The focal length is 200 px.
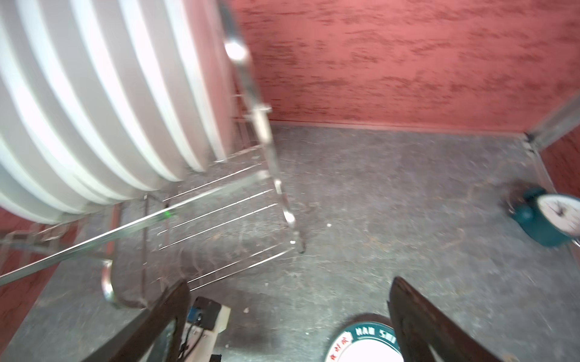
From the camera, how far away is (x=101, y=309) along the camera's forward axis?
0.454 metres

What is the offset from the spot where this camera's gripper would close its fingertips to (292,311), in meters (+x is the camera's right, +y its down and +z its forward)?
(0.013, 0.201, 0.309)

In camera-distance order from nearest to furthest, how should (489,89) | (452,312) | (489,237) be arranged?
(452,312) < (489,237) < (489,89)

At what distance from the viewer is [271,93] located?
1.907ft

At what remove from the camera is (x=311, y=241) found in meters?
0.461

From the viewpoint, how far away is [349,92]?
0.530 m

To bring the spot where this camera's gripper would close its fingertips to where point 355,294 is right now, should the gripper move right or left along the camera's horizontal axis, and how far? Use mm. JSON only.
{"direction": "right", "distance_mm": 136}

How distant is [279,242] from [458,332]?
42.3cm

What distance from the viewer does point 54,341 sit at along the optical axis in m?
0.437

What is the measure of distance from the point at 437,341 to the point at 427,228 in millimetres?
461

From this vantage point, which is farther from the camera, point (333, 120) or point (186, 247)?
point (333, 120)

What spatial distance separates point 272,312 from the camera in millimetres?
407

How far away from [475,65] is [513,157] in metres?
0.240

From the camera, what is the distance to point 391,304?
0.093 meters

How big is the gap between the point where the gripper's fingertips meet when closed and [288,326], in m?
0.371

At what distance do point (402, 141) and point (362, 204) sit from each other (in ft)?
0.692

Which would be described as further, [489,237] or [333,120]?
[333,120]

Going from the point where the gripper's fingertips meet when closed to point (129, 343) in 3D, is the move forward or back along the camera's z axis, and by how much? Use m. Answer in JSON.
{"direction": "back", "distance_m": 0.030}

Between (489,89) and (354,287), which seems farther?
(489,89)

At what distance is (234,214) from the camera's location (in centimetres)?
51.7

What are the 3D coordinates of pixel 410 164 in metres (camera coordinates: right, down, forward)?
(0.314, -0.027, 0.517)

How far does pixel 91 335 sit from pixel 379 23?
0.838 metres

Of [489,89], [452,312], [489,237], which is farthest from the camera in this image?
[489,89]

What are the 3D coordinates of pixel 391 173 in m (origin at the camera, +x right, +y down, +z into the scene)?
(0.265, -0.005, 0.512)

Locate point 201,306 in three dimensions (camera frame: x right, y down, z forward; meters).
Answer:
(-0.114, 0.164, 0.274)

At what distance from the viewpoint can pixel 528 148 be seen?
0.494 meters

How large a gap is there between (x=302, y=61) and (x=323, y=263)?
43.5 centimetres
